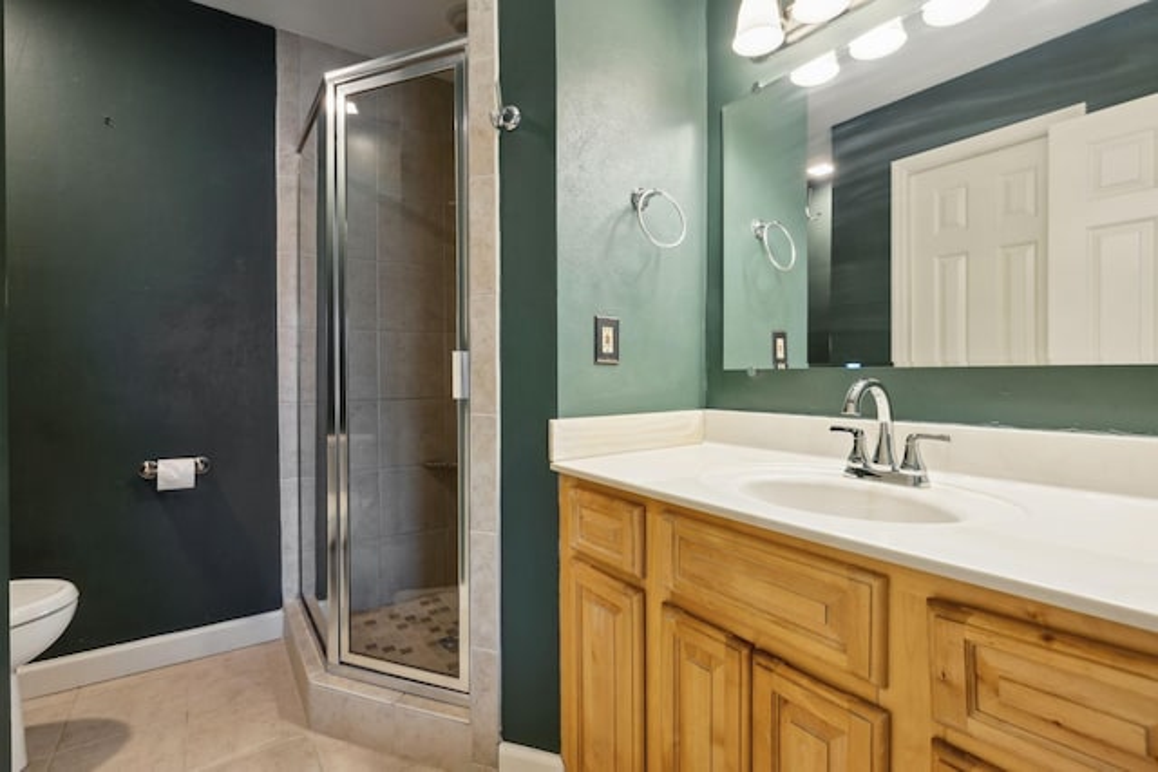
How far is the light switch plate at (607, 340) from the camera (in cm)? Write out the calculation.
Endpoints: (607, 316), (607, 365)
Physical span ≈ 12.8 cm
Span in the image = 365 - 316 = 49 px
Focal length ≈ 530 px
Distance = focal length * physical span / span in the image = 530 * 12.8 / 49 = 138.4 cm
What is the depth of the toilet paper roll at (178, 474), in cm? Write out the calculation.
Endpoints: (156, 474), (196, 474)
Physical span ≈ 14.8 cm
Span in the image = 196 - 156 = 40 px
Distance = focal length * physical span / span in the image = 530 * 14.8 / 40 = 196.1 cm
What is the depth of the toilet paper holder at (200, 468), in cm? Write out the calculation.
Endpoints: (137, 472), (210, 466)
Physical span ≈ 26.7 cm
Span in the image = sqrt((210 - 137)^2 + (472 - 466)^2) = 73 px
Distance = focal length * physical span / span in the image = 530 * 26.7 / 73 = 193.8 cm
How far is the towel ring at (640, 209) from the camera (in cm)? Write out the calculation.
Endpoints: (658, 188), (658, 248)
Physical span ≈ 16.5 cm
Span in the image = 248 - 188 = 60 px
Distance = focal length * physical span / span in the image = 530 * 16.5 / 60 = 145.8 cm
